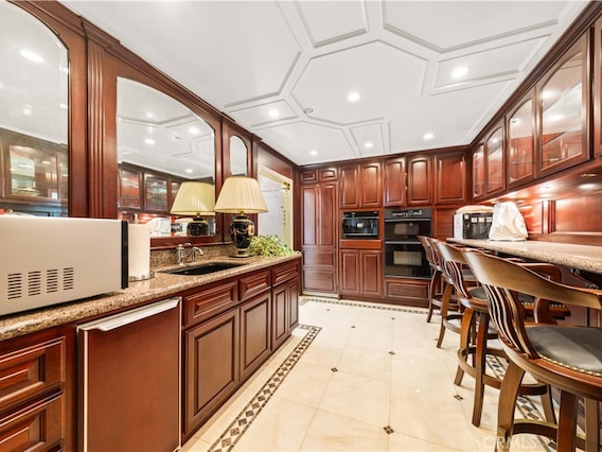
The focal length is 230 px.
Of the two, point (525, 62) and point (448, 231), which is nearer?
point (525, 62)

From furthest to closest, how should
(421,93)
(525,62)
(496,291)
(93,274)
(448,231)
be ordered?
1. (448,231)
2. (421,93)
3. (525,62)
4. (93,274)
5. (496,291)

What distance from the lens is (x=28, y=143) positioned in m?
1.22

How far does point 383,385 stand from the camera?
67.2 inches

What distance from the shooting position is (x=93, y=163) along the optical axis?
1428 millimetres

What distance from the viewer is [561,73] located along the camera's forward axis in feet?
4.76

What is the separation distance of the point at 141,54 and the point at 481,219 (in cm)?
356

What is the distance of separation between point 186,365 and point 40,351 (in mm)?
642

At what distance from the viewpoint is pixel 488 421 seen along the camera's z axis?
135 centimetres

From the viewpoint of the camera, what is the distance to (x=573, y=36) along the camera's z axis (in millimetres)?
1320

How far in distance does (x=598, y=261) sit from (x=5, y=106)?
8.73 ft

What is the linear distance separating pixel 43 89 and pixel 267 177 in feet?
7.59

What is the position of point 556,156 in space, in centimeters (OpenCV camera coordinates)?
(175, -47, 150)

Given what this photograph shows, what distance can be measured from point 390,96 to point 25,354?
8.55ft

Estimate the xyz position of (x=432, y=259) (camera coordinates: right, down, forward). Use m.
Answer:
(1.42, 0.36, 2.41)

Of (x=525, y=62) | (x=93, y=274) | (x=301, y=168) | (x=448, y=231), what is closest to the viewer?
(x=93, y=274)

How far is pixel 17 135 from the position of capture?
1192 mm

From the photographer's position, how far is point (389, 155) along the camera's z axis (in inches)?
142

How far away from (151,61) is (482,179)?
3.51 meters

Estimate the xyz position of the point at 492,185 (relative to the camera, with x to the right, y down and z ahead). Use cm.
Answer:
(214, -45, 248)

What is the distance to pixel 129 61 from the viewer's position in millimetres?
1625

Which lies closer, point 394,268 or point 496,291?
point 496,291

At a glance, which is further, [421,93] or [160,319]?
[421,93]
